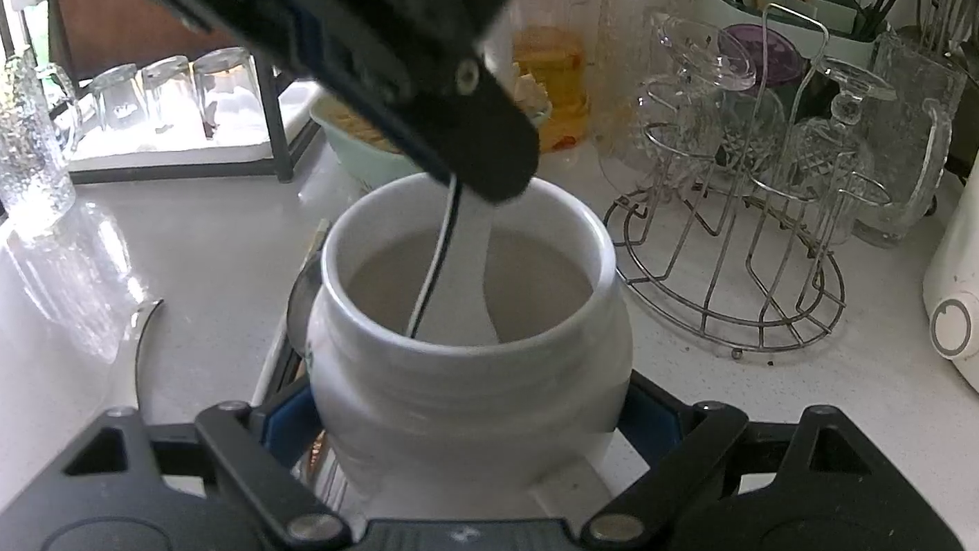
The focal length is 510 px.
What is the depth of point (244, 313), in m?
0.275
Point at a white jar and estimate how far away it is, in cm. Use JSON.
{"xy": [434, 430], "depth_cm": 8.8}
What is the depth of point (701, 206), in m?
0.347
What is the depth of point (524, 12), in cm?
36.3
